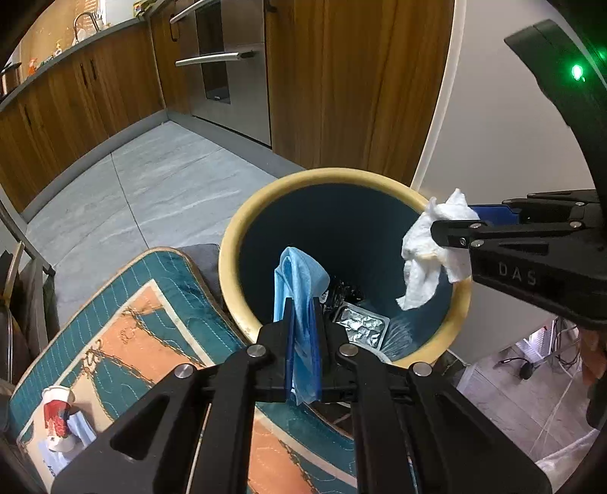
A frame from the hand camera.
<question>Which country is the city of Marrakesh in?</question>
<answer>Morocco</answer>
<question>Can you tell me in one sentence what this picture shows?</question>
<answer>Two black robotic grippers hold pieces of rubbish over a round, yellow-rimmed bin in a kitchen with wooden cabinets and grey floor tiles.</answer>
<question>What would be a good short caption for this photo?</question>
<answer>Robot grippers tidying up</answer>
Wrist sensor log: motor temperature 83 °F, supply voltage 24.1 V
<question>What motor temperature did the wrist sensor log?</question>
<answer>83 °F</answer>
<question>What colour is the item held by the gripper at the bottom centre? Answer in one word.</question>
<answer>Blue</answer>
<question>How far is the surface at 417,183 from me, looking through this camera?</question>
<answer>The surface at 417,183 sits about 26.8 centimeters away.</answer>
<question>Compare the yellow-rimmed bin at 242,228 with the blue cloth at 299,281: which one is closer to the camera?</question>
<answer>Closer: the blue cloth</answer>
